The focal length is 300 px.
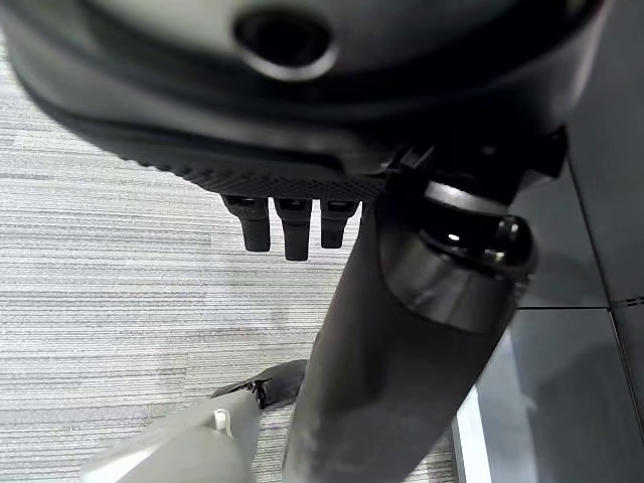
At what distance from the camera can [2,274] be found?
0.550m

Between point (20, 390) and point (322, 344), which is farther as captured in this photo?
point (20, 390)

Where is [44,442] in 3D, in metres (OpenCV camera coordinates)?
(-0.483, 0.313, 0.494)

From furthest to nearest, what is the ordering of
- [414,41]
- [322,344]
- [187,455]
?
[187,455] → [322,344] → [414,41]

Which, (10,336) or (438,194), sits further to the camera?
(10,336)

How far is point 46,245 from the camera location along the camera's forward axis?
1.892 ft

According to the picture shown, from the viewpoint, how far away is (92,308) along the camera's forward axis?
0.561 meters

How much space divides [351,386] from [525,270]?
0.050 metres

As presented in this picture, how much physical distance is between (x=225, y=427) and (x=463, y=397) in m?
0.265

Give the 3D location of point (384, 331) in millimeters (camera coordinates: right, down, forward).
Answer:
(11, 18, 69)

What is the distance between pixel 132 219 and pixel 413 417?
0.699 meters

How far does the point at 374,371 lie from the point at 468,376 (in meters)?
0.021

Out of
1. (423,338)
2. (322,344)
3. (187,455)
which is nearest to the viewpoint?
(423,338)

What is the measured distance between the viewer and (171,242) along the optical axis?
61.8cm

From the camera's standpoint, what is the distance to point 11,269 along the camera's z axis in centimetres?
55.5

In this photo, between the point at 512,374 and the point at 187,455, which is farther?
the point at 512,374

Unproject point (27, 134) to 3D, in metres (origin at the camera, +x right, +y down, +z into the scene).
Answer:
(-0.641, -0.246, 0.624)

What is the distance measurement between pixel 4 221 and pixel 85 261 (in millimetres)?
172

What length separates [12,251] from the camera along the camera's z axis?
563mm

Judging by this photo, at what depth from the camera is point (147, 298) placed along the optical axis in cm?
58.2

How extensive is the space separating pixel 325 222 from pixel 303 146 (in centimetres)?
8.9

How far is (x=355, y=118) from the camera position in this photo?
5.3 centimetres

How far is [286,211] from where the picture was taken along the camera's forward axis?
0.127 meters
